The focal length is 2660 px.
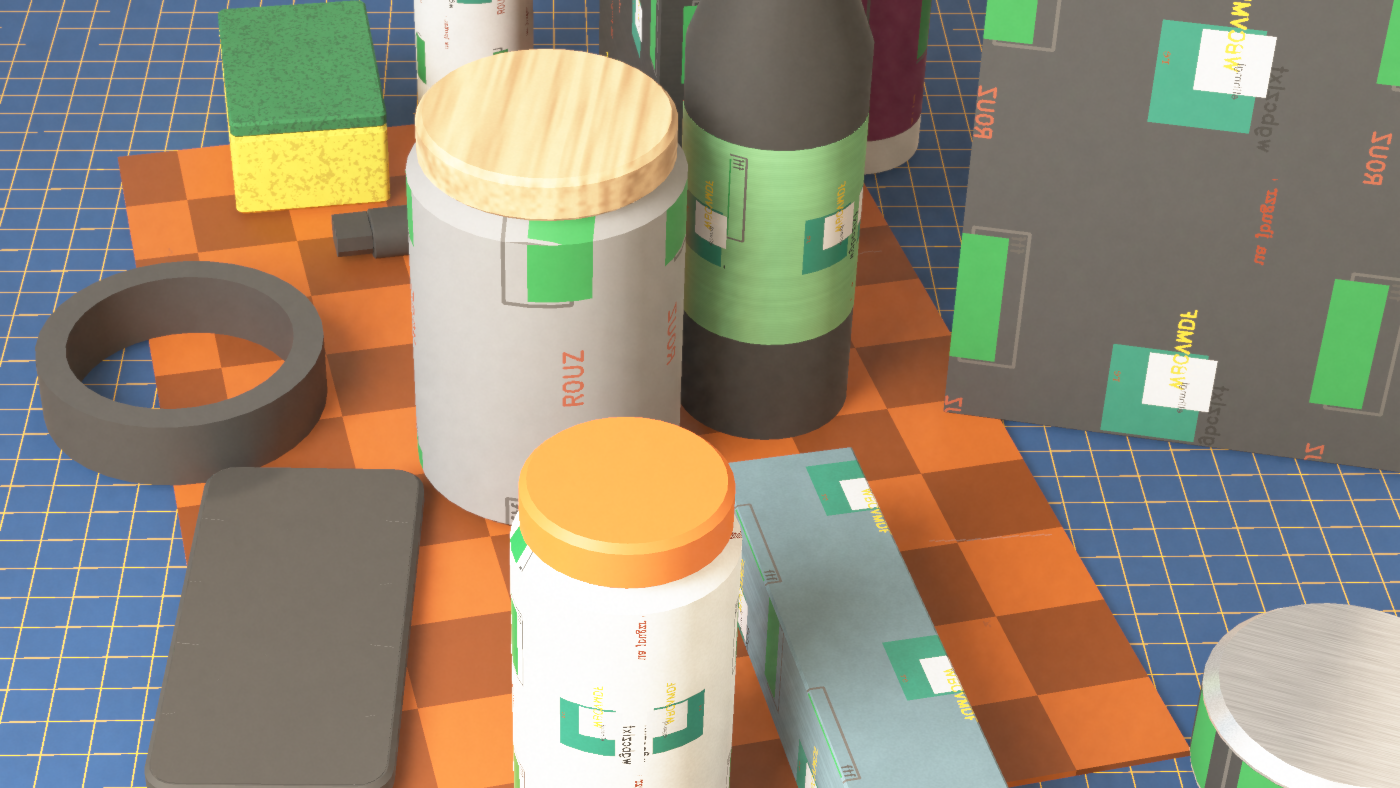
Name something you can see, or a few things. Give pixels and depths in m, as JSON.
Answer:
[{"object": "jar", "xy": [624, 609], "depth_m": 0.675}, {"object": "sponge", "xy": [304, 107], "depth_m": 0.989}]

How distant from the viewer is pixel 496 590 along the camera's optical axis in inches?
32.94

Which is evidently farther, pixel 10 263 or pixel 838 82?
pixel 10 263

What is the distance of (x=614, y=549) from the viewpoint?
66.7 centimetres

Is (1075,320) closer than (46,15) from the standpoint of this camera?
Yes

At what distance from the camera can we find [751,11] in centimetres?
81.5

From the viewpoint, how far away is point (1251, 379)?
0.886m

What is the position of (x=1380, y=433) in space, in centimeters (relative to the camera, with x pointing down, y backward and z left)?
(1.3, -89.0, -22.8)

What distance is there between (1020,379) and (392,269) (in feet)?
0.780

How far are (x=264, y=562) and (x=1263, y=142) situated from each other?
0.340 meters

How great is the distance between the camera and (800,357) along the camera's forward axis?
88.4 centimetres

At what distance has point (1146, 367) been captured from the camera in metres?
0.891

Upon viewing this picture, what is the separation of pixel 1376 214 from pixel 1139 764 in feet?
0.637

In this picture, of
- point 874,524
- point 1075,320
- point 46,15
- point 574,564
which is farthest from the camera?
point 46,15

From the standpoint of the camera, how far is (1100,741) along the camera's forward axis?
31.13 inches

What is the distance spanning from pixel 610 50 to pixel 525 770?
15.78 inches

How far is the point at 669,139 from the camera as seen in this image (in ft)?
2.630

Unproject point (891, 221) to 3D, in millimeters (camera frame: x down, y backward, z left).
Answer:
(-66, -1017, -73)
